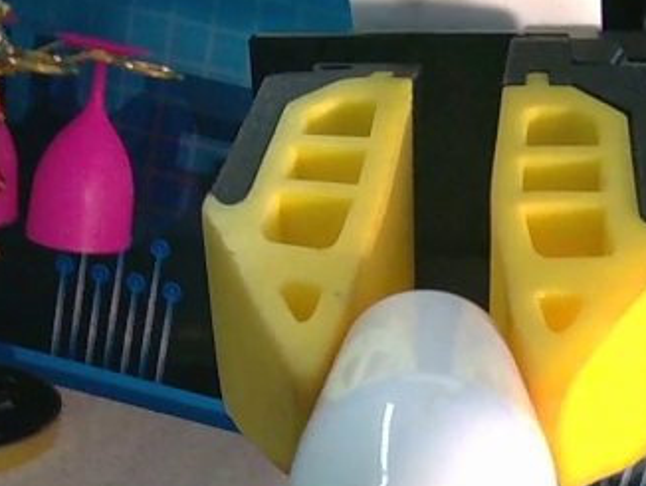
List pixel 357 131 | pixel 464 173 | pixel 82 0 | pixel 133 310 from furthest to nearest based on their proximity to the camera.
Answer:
pixel 133 310, pixel 82 0, pixel 464 173, pixel 357 131

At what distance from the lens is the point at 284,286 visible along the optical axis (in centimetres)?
9.6

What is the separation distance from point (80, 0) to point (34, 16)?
0.153 ft

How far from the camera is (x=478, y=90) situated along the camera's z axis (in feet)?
0.465

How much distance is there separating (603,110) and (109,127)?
1.959 feet

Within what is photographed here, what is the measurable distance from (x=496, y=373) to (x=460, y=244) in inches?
3.71

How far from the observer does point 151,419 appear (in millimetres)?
694

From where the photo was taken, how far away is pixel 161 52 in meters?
0.711

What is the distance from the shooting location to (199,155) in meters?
0.724

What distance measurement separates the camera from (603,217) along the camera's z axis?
0.098m

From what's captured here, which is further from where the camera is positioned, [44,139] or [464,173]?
[44,139]

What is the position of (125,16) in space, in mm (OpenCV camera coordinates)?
(-174, -201, 712)

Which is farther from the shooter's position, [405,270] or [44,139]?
[44,139]

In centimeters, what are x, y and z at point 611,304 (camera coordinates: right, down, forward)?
(3.3, 0.7, 8.6)

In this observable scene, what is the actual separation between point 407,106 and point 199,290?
64.7 centimetres

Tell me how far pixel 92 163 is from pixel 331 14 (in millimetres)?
237

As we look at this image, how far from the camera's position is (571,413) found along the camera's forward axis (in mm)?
84

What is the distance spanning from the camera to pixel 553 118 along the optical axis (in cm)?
11.6

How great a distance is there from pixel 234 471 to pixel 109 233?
0.223 metres

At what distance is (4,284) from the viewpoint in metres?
0.790

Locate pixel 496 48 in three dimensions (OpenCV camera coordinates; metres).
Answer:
(0.032, -0.035, 0.138)

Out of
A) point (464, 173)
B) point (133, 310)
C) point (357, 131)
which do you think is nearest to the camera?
point (357, 131)
